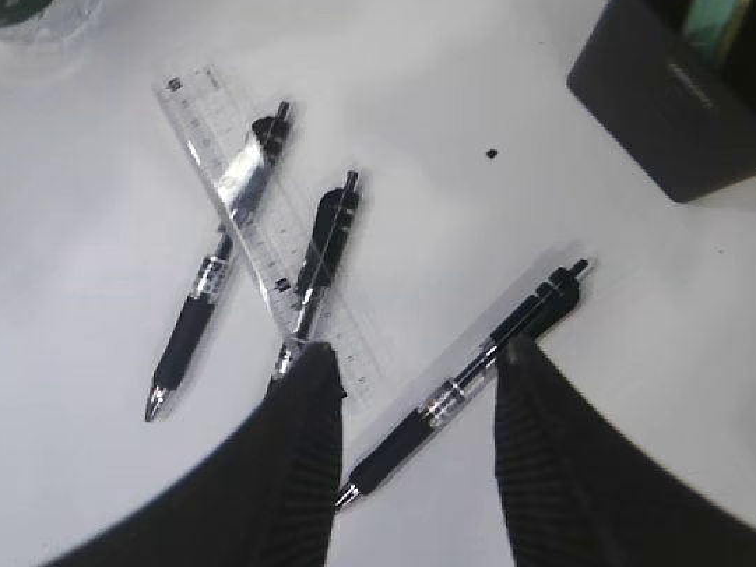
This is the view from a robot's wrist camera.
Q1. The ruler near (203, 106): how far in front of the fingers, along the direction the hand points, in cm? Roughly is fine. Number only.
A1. 20

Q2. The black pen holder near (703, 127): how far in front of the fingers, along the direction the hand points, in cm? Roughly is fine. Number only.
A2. 11

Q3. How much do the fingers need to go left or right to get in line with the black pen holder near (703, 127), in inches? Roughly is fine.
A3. 4 to the right

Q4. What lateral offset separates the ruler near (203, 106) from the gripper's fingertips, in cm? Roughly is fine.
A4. 9 to the left

